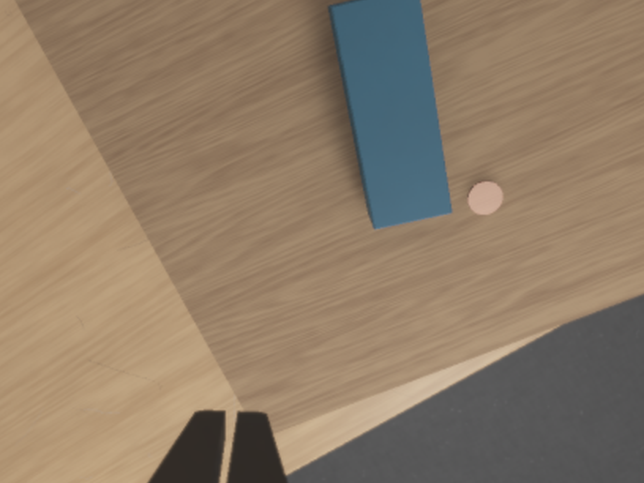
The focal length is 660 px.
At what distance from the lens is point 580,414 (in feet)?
3.786

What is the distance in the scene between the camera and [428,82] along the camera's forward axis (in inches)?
12.72

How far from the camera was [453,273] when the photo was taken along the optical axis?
390 mm

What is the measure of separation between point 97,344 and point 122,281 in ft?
0.152

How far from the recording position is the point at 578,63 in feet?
1.157

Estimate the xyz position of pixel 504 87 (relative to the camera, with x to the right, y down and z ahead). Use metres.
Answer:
(0.095, -0.081, 0.355)

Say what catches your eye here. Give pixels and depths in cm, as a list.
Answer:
- block (392, 106): 32.6 cm
- coin (485, 198): 37.3 cm

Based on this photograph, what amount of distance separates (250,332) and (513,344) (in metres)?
0.160

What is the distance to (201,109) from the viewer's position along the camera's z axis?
35.0 cm

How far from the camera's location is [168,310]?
0.390 metres

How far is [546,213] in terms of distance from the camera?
0.380 m

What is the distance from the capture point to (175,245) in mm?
375

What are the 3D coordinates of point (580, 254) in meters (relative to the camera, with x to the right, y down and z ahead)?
(0.147, 0.008, 0.390)

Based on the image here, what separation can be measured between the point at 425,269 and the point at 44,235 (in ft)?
0.725
